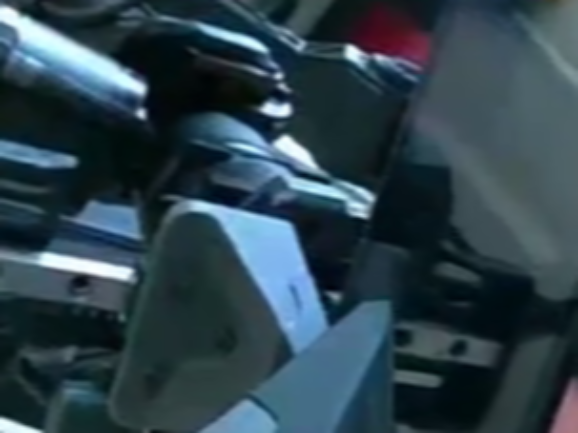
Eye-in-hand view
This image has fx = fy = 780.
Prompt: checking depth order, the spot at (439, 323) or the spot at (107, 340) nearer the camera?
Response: the spot at (439, 323)

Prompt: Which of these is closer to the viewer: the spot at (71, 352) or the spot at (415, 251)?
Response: the spot at (415, 251)

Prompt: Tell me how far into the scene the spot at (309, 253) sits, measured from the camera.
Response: 22.1 cm

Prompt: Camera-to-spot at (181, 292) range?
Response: 17.5 cm

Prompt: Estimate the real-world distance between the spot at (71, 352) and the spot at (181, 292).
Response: 4.3 cm

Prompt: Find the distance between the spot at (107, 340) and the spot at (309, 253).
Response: 5.6 cm

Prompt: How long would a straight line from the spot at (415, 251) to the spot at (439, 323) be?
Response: 2.0 cm

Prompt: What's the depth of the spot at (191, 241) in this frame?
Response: 17.4 cm

